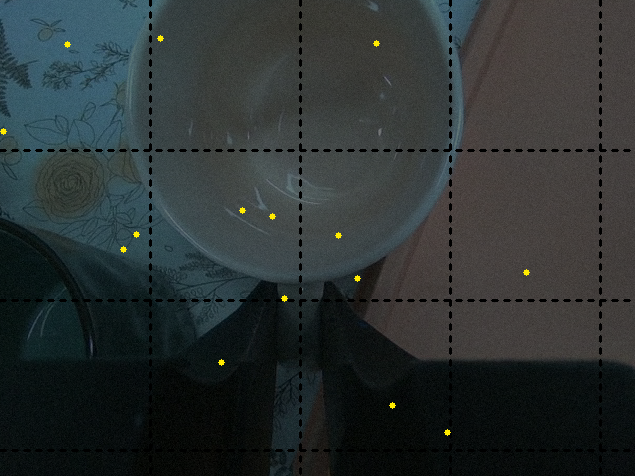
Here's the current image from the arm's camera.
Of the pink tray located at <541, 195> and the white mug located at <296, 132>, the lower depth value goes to the white mug.
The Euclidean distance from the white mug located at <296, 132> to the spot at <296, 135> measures 0.001 m.
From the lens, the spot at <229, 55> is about 0.132 m away.
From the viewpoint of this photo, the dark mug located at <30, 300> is 0.159 m away.
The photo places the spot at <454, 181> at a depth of 0.177 m.
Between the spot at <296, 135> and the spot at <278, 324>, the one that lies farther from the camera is the spot at <296, 135>.
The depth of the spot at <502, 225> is 0.173 m.
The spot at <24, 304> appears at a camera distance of 0.156 m.
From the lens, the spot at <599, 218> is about 0.172 m away.
